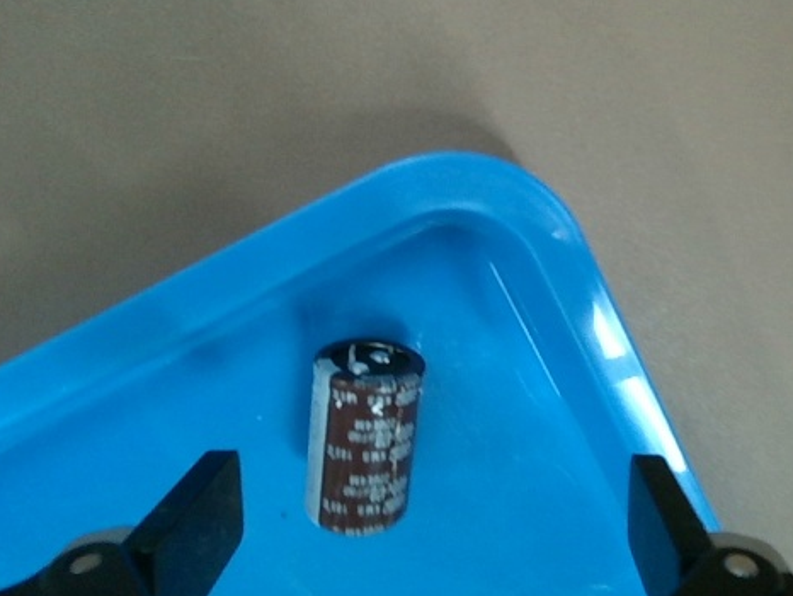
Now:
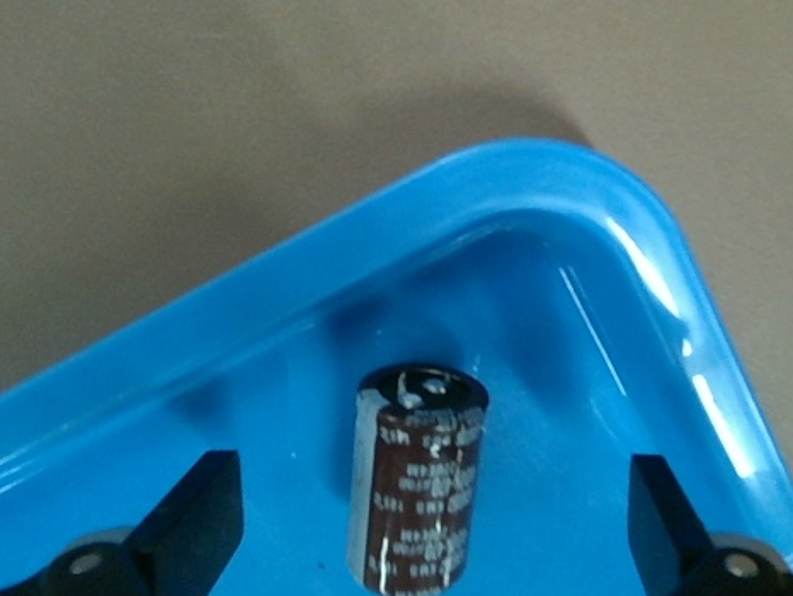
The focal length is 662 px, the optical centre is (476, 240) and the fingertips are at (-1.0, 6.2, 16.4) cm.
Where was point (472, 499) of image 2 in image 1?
[411, 451]
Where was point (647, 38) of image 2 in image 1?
[561, 64]
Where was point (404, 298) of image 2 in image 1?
[355, 281]
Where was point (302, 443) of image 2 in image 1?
[267, 405]
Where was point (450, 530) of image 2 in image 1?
[391, 476]
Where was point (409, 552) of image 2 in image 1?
[356, 494]
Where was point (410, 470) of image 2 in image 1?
[357, 425]
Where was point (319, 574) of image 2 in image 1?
[281, 522]
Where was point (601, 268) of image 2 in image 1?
[521, 262]
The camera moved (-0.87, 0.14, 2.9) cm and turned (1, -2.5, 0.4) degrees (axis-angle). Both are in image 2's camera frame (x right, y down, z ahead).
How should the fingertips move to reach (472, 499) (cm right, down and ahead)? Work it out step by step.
Match in image 1: (411, 451)
Lens distortion: small
Without the rotation = (411, 451) rotated by (-1, 2.5, -0.4) degrees = (441, 463)
Disparity in y = 463 - 499 = -36 px
Pixels from centre = 463 - 240 = 223 px
Depth = (focal length × move down - pixels from centre × move ahead) / disparity = (662 × 0.14 - 223 × 2.9) / (-36) = (92.68 - 646.7) / (-36) = -554.02 / (-36) = 15.4 cm
Right of the camera = (x - centre x) × depth / focal length = (472 - 476) × 15.4 / 662 = -0.1 cm
Down from the camera = (y - centre y) × depth / focal length = (499 - 240) × 15.4 / 662 = 6.0 cm
From the fingertips = (right, down, depth) - fingertips = (-0.1, 6.0, 15.4) - (-1.0, 6.2, 16.4) = (0.9, -0.2, -1.0) cm
Between the fingers? yes
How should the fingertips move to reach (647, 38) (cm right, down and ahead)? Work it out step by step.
Match in image 1: (561, 64)
Lens distortion: small
Without the rotation = (561, 64) rotated by (-1, 2.5, -0.4) degrees = (589, 75)
Disparity in x = 589 - 647 = -58 px
Pixels from centre = 589 - 476 = 113 px
Depth = (focal length × move right - pixels from centre × move ahead) / disparity = (662 × (-0.87) - 113 × 2.9) / (-58) = (-575.94 - 327.7) / (-58) = -903.64 / (-58) = 15.6 cm
Right of the camera = (x - centre x) × depth / focal length = (647 - 476) × 15.6 / 662 = 4.0 cm
Down from the camera = (y - centre y) × depth / focal length = (38 - 240) × 15.6 / 662 = -4.8 cm
From the fingertips = (right, down, depth) - fingertips = (4.0, -4.8, 15.6) - (-1.0, 6.2, 16.4) = (5.0, -11.0, -0.8) cm
Between the fingers? no
